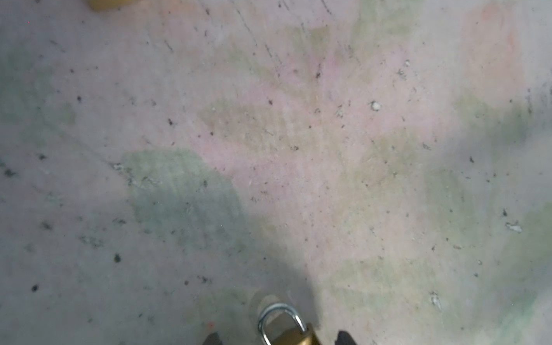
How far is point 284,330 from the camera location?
100 millimetres

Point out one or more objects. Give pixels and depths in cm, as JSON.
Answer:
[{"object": "mat", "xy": [397, 140], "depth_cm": 11.9}]

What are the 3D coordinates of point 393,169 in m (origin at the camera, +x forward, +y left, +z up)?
(0.118, -0.053, 0.001)

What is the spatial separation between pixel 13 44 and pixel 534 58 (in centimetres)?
22.8

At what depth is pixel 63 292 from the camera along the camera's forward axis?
83mm

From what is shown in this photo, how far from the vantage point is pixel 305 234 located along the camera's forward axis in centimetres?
10.5

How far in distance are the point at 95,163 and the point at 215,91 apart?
1.85 inches

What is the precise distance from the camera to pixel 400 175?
4.68 inches

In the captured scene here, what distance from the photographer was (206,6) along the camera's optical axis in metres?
0.10

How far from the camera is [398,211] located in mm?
117

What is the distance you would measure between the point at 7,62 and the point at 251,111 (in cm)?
7.7

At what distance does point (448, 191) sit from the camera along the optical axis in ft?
0.41

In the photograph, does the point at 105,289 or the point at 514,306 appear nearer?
the point at 105,289

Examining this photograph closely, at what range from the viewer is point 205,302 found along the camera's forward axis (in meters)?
0.09

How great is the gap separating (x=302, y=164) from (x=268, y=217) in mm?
24

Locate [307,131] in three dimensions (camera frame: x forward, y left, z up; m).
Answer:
(0.108, -0.013, 0.015)

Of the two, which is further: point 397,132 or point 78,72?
point 397,132
